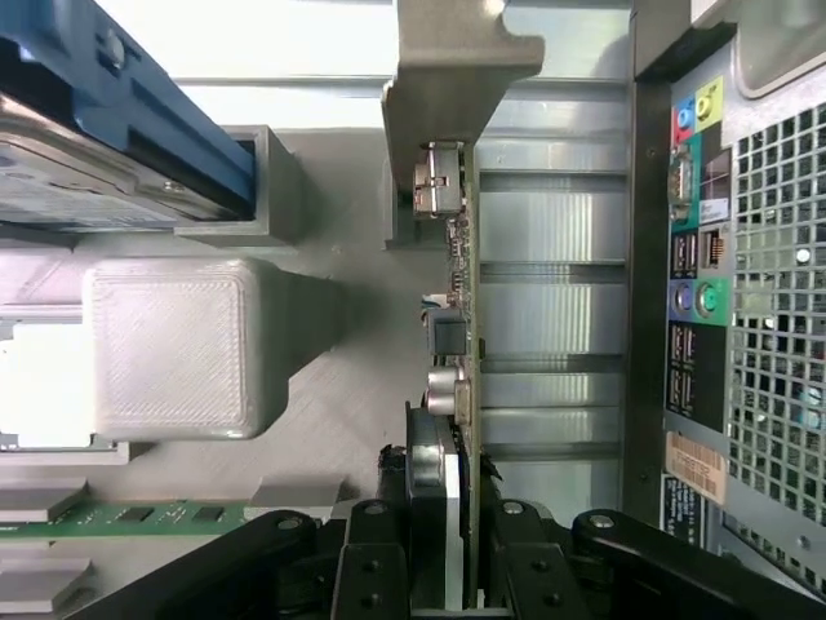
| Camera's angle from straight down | 4 deg |
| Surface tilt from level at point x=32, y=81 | 84 deg |
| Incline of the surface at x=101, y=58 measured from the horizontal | 86 deg |
